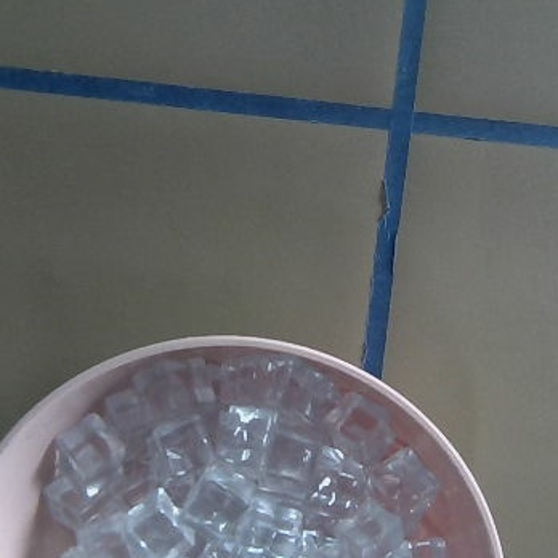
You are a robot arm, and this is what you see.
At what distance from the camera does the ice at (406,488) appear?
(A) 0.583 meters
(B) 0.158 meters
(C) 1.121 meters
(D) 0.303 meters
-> D
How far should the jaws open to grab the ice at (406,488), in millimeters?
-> 22 millimeters
